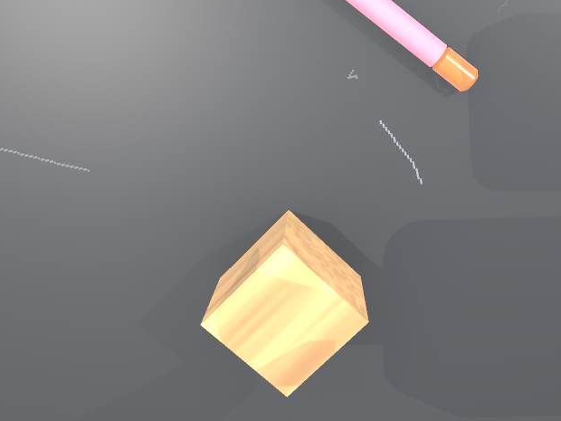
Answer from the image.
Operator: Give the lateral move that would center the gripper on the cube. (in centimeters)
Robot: left by 1.4 centimetres
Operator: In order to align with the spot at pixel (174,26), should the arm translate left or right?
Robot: left
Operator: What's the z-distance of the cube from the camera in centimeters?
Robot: 14.6 centimetres
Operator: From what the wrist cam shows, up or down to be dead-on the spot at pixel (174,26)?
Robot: up
